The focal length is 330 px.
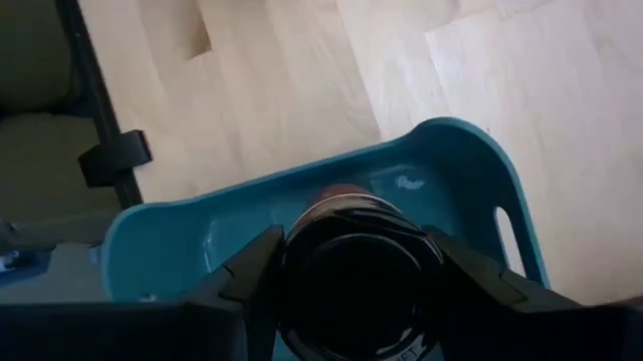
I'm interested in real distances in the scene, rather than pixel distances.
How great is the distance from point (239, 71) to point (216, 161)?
0.222 ft

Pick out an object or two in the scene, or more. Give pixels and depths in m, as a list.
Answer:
- dark jar (360,263): 0.077 m
- blue bin (462,165): 0.176 m

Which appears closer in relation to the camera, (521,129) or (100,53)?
(521,129)

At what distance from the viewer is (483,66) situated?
20.8 centimetres

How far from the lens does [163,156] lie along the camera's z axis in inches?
9.70

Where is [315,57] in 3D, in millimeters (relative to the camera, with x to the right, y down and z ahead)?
(-6, -87, 225)

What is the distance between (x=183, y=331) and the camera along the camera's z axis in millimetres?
35

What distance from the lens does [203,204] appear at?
0.200m

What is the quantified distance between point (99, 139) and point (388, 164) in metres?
0.224

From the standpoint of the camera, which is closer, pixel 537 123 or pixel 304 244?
pixel 304 244

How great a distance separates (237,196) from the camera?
0.208 m

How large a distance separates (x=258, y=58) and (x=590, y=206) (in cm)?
23.9

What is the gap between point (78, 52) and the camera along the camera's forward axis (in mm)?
253

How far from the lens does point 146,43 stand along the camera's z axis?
9.64 inches

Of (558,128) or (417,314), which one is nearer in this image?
(417,314)

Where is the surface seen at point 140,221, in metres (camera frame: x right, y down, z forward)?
(-0.099, 0.021, 0.174)

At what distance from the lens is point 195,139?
24.2 centimetres

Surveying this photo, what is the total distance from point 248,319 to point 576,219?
22.7 centimetres
